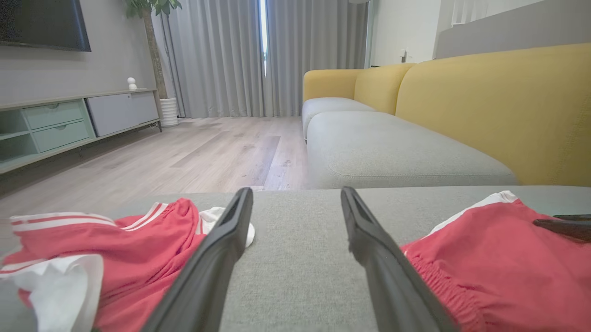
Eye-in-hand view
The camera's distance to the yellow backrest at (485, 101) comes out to 79.0 cm.
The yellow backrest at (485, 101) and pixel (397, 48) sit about 181.0 cm from each other.
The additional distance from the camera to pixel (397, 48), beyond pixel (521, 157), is 160.0 cm.
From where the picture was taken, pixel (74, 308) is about 15.7 cm away.
